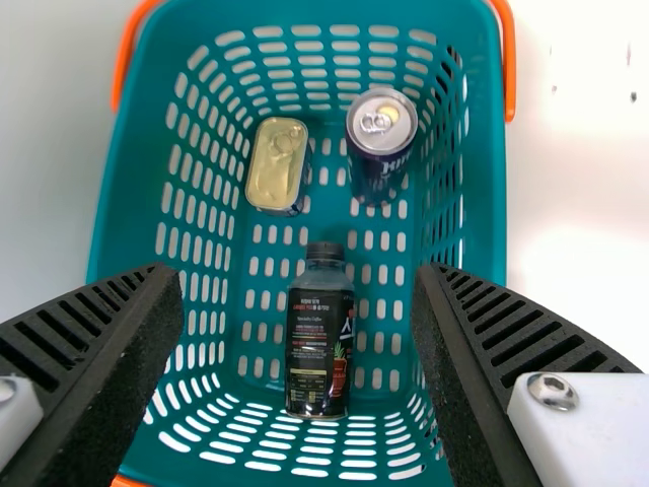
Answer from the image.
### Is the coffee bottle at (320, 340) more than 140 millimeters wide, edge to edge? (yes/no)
no

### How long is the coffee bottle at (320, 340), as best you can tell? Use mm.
162 millimeters

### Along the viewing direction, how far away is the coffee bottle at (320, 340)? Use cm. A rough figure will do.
36 centimeters

